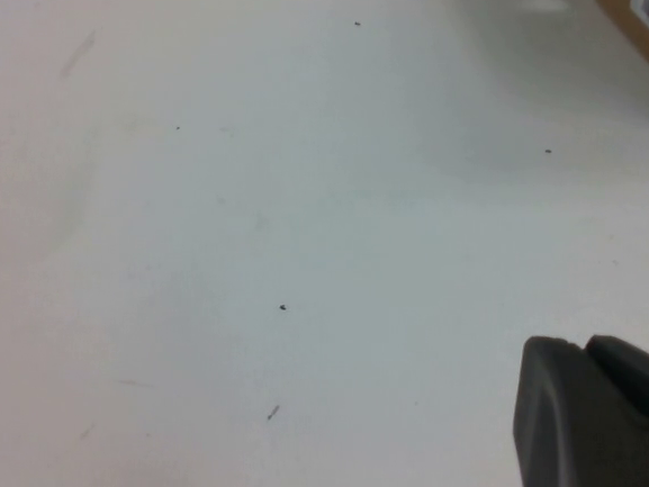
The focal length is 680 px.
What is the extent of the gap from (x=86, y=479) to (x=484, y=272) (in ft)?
0.575

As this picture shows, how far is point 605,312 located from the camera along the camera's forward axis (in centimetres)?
27.5

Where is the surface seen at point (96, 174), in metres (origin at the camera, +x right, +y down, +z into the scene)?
(-0.119, -0.036, 0.356)

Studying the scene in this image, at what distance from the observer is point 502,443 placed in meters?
0.234

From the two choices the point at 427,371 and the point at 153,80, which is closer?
the point at 427,371

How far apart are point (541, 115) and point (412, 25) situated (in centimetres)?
13.1

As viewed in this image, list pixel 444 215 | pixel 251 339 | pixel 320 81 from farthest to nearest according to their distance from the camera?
pixel 320 81
pixel 444 215
pixel 251 339

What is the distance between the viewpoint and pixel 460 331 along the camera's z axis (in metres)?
0.271

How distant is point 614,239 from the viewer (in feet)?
1.003

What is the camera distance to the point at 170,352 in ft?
0.883

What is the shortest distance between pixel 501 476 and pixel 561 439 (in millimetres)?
161

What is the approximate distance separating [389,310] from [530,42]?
24.8cm

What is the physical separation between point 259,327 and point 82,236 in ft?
0.345

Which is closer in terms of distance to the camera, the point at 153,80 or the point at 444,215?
the point at 444,215

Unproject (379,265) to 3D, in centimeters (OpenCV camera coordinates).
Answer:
(2.4, 1.0, 29.9)

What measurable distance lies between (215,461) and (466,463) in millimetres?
85

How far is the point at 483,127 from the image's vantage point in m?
0.374

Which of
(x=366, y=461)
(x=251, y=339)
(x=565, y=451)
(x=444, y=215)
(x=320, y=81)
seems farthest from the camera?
(x=320, y=81)

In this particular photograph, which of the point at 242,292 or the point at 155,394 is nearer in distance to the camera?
the point at 155,394

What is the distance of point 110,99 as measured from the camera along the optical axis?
1.346 ft

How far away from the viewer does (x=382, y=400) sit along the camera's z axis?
249mm

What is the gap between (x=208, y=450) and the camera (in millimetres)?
237

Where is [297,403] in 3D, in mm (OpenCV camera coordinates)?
(-10, 59, 249)
